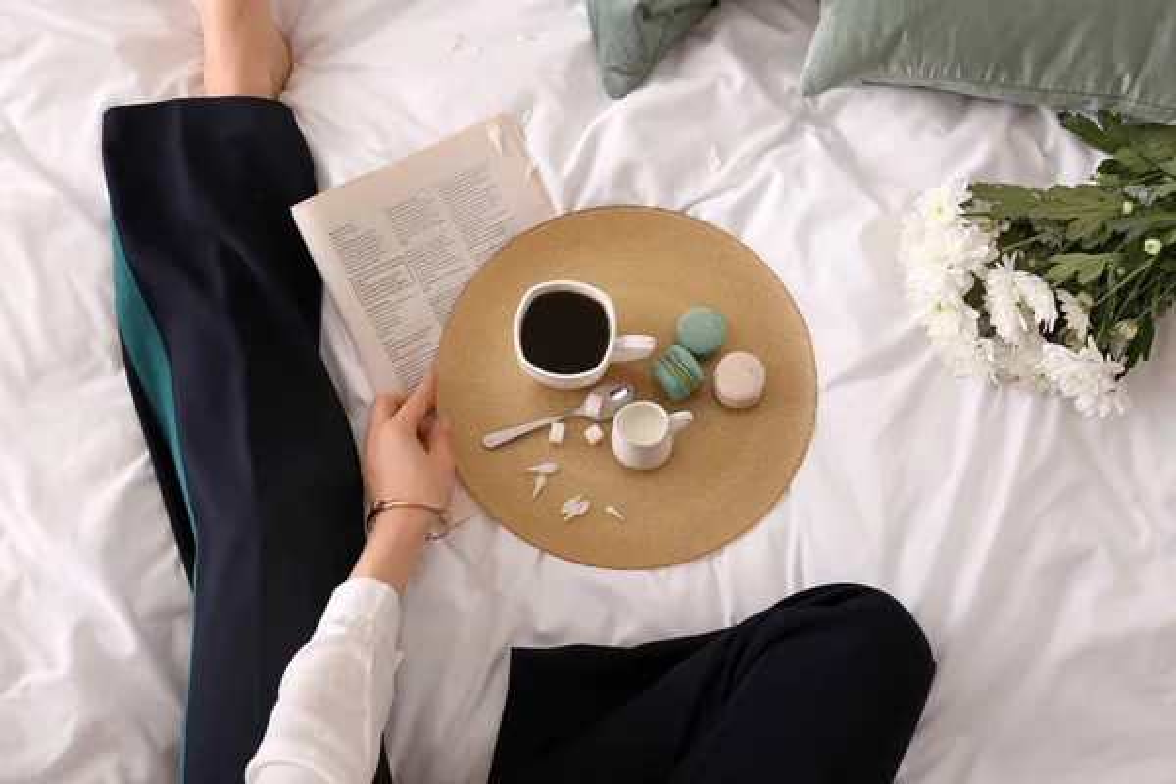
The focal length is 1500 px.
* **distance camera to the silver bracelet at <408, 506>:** 1.3 m
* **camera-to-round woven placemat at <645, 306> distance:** 1.4 m
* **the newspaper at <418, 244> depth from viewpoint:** 1.4 m
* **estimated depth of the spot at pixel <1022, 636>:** 1.3 m
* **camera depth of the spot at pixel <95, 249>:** 1.4 m
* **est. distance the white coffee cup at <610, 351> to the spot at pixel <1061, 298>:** 0.4 m
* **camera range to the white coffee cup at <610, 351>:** 1.3 m
